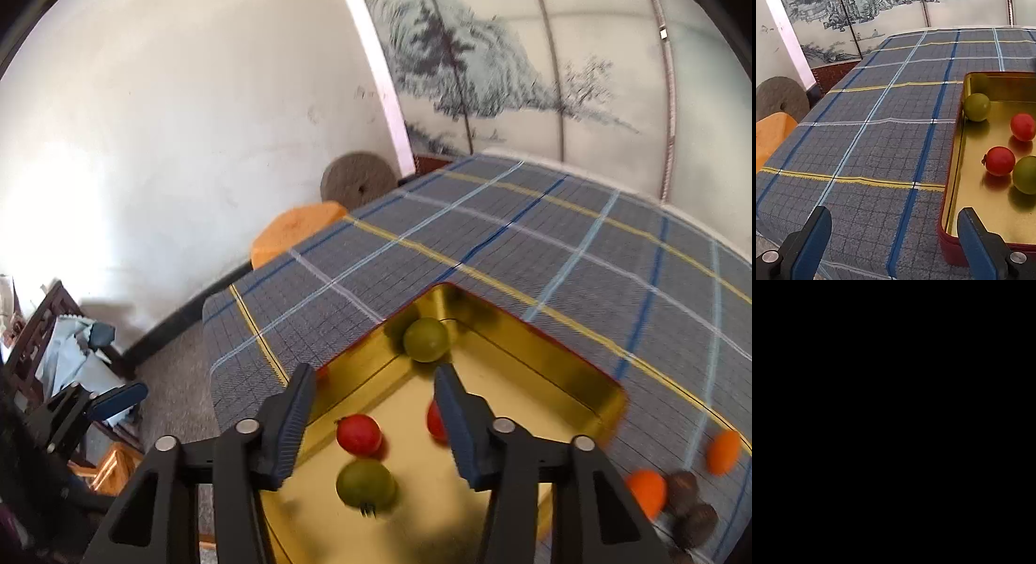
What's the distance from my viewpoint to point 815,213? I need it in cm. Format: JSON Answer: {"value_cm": 9.9}
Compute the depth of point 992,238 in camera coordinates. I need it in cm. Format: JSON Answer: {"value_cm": 8.2}
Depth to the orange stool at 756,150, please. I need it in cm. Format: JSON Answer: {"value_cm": 70.1}
